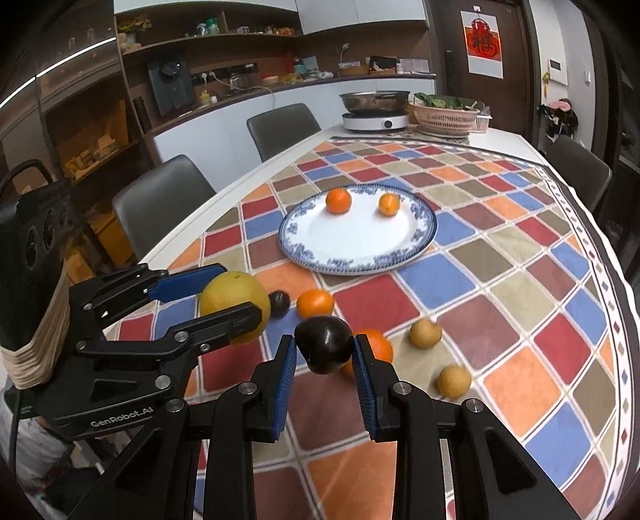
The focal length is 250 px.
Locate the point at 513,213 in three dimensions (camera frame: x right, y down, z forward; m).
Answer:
(0.317, -0.104, 0.313)

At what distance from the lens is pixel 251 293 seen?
0.472ft

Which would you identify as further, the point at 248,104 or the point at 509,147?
the point at 248,104

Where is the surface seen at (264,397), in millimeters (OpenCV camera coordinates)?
(-20, 41, 74)

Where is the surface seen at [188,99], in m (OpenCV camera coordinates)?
(-0.805, -1.045, 1.020)

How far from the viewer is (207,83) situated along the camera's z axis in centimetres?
111.0

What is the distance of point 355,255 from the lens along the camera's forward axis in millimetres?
292

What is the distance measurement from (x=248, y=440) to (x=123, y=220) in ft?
3.02

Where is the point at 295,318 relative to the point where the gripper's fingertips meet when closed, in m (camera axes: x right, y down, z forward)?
(-0.029, 0.007, 0.116)

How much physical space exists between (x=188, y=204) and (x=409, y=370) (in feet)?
2.98

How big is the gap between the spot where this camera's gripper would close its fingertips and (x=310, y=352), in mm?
21

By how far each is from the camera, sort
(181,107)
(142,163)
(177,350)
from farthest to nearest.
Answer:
(181,107) → (142,163) → (177,350)

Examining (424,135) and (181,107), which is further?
(181,107)

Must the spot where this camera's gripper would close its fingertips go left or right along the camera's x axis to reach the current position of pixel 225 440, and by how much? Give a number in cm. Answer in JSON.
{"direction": "left", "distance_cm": 2.7}

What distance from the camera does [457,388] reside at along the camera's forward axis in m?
0.15

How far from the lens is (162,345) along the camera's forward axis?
0.293ft

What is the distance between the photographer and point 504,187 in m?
0.38

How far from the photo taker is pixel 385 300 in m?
0.24

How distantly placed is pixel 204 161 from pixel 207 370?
107.0 cm

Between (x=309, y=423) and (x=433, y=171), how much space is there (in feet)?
1.66

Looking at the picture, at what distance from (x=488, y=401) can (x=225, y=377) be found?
23.4cm

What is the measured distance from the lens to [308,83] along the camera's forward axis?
1438 millimetres

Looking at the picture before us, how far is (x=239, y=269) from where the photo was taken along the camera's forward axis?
1.050 ft

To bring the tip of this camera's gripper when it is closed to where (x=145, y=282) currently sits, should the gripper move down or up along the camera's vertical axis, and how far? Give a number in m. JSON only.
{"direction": "up", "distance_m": 0.032}

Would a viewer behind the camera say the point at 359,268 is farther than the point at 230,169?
No

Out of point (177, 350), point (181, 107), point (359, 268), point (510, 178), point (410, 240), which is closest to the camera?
point (177, 350)

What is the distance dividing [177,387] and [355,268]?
21.3cm
